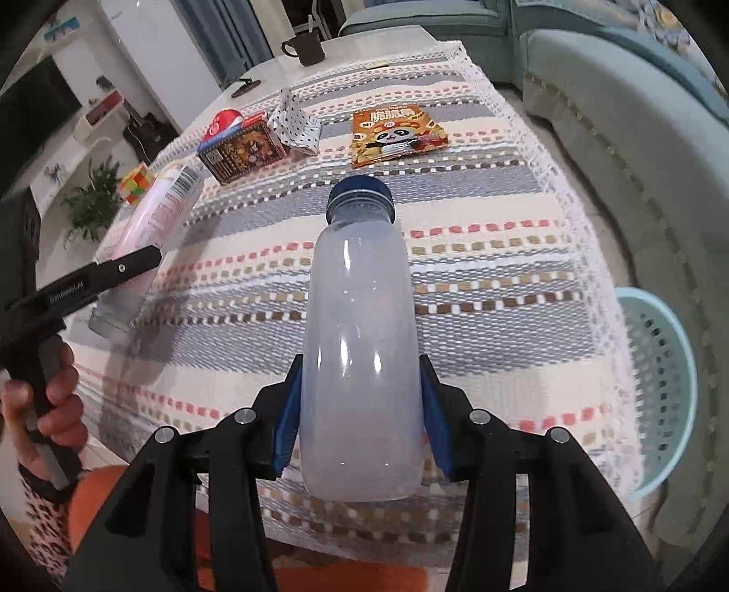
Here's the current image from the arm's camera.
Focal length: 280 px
<question>camera distance: point (x=191, y=93) less than point (x=311, y=167)? Format: JSON</question>
<answer>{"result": false}</answer>
<question>Point (x=561, y=215) and point (x=224, y=283): distance, in metres? Format: JSON</question>
<answer>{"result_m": 0.259}</answer>
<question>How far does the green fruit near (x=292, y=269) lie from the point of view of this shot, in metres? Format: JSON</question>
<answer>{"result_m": null}</answer>
